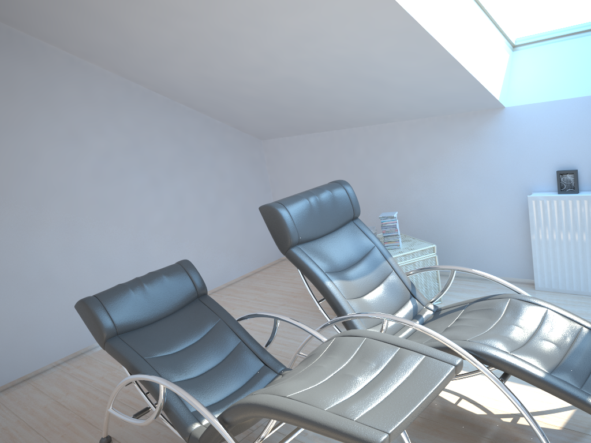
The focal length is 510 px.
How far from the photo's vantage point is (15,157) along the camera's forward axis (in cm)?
416

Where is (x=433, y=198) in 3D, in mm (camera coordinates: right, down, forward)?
(1281, -212, 4764)

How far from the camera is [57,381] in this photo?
162 inches

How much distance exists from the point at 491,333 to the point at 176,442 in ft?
6.20

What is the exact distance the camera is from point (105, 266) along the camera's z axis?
4.73m

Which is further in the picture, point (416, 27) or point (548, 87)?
point (548, 87)

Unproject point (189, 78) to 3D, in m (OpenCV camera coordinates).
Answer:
(-0.95, -1.28, 4.57)

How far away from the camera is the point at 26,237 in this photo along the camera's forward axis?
4235 millimetres

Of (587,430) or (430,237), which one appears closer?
(587,430)

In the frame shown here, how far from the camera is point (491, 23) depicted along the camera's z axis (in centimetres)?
388

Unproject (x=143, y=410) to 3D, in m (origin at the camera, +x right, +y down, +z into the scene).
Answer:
(-0.84, 1.04, 2.83)

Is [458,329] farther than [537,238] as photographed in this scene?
No

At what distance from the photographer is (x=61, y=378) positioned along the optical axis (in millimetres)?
4153

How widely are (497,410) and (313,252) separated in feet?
4.39

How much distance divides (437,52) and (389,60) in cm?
36

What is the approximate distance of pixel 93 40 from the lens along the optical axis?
4122 millimetres

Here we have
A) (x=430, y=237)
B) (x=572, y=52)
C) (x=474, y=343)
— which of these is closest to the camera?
(x=474, y=343)

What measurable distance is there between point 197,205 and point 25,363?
7.14 ft

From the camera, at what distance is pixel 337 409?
183 cm

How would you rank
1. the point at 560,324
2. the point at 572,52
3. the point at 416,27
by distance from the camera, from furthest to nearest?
the point at 572,52, the point at 416,27, the point at 560,324

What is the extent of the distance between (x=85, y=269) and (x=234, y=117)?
215 cm

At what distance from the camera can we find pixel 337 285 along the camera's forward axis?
3004 millimetres

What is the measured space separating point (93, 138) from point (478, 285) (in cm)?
368
